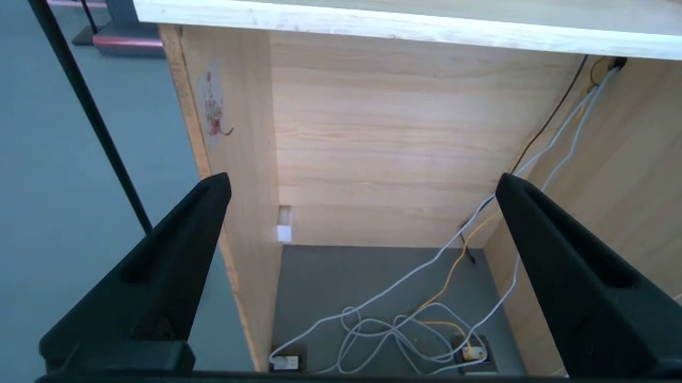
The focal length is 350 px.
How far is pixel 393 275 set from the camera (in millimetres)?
1170

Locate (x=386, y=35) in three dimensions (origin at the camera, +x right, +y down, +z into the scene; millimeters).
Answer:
(32, -124, 257)

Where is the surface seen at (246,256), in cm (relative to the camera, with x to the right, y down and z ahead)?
(-15.4, 8.1, 58.2)

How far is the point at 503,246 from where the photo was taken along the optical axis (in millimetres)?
1147

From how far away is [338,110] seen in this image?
2.760ft

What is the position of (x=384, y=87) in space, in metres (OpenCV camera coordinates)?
(0.094, -0.270, 0.808)

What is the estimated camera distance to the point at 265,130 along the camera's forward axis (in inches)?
28.31

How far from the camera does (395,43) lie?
2.429 feet

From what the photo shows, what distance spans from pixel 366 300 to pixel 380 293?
2.17 inches

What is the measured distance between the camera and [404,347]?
1.037 m

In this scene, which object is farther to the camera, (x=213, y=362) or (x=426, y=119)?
(x=213, y=362)

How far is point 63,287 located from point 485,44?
50.69 inches

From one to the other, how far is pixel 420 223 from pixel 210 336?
0.709m

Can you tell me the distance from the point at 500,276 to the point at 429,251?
23.1cm

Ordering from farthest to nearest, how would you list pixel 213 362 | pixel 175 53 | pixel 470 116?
1. pixel 213 362
2. pixel 470 116
3. pixel 175 53

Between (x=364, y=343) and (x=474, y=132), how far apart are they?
2.133ft

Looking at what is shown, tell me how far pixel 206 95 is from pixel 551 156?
89.7 cm

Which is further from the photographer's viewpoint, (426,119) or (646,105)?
(426,119)

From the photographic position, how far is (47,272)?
1097 millimetres

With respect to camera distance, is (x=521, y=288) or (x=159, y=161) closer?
(x=521, y=288)

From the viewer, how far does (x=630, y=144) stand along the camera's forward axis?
0.722 metres

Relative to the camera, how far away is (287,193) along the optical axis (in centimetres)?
102.4

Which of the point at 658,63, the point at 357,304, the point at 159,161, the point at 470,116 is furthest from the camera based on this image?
the point at 159,161
